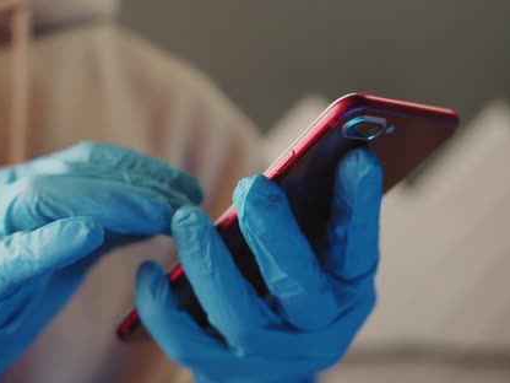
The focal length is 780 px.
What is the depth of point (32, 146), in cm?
45.5
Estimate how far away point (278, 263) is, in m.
0.326
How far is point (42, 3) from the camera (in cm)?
46.2
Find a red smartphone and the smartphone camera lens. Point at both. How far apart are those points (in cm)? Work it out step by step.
Red smartphone: pixel (316, 177), depth ~ 33.1 cm
Smartphone camera lens: pixel (363, 128), depth ~ 30.3 cm
Gap across the image ~ 2.3 cm
Depth gap = 33.1 - 30.3 = 2.8 cm
Distance = sqrt(gap across the image**2 + depth gap**2) = sqrt(2.3**2 + 2.8**2) = 3.6 cm
